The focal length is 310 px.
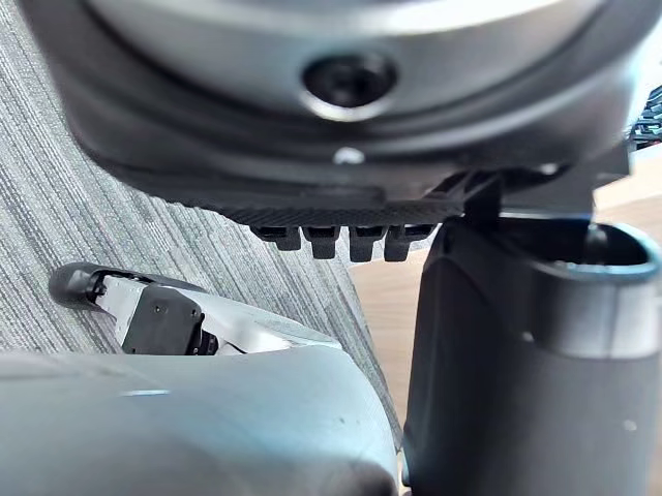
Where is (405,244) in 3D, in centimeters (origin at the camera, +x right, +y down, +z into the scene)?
(2.5, -0.9, 12.3)

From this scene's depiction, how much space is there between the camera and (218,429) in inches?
3.20

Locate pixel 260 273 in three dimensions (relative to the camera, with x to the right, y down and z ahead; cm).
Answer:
(-16.1, 1.3, 60.0)

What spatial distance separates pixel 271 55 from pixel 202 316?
248 mm

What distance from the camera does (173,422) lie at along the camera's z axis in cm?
7.8

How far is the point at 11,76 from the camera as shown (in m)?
0.42

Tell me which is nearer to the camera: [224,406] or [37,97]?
[224,406]

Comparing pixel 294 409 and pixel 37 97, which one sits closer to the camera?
pixel 294 409

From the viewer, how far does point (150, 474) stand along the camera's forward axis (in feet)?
0.21

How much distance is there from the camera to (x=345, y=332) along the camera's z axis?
0.70 m

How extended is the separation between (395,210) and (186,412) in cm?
7.5

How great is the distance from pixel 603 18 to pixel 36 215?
1.963 feet

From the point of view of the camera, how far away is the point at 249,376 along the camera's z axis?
0.11 metres

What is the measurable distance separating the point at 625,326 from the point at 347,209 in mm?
53

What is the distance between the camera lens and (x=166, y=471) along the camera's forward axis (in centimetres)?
6.7

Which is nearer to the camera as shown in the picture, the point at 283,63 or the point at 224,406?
the point at 283,63

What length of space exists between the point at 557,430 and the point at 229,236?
0.59 meters

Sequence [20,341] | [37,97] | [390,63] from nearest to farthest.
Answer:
[390,63]
[20,341]
[37,97]

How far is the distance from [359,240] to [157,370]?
8.3 centimetres

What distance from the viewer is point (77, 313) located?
17.25 inches

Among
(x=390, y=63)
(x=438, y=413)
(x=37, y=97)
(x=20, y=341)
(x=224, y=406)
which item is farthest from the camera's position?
(x=37, y=97)

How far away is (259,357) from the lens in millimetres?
122

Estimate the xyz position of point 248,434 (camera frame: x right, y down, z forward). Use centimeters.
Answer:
(-2.5, 4.5, 8.4)
